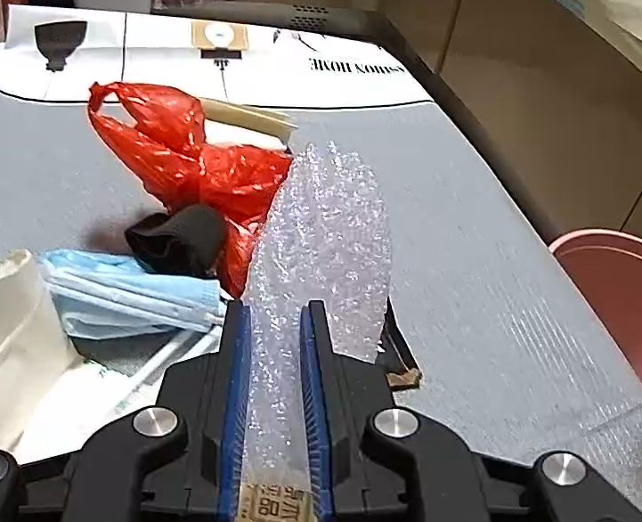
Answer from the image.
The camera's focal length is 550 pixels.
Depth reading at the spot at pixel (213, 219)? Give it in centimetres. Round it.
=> 28cm.
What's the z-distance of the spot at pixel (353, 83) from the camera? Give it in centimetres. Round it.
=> 52cm.
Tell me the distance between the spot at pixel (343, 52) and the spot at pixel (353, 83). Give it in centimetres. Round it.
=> 6cm.
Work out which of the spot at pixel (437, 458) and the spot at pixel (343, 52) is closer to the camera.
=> The spot at pixel (437, 458).
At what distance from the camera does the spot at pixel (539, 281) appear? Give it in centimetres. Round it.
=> 35cm.
